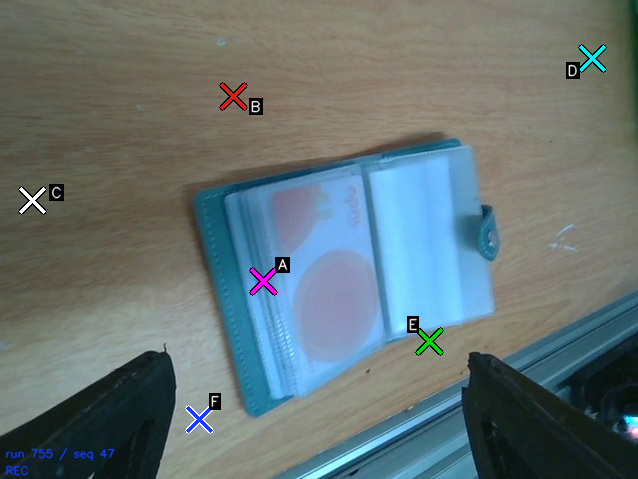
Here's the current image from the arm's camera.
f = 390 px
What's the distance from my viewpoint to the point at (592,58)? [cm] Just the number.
31.9

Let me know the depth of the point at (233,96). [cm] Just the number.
16.4

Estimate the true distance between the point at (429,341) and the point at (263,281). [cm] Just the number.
12.9

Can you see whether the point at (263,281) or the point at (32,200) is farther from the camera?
point at (263,281)

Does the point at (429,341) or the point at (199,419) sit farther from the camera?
point at (429,341)

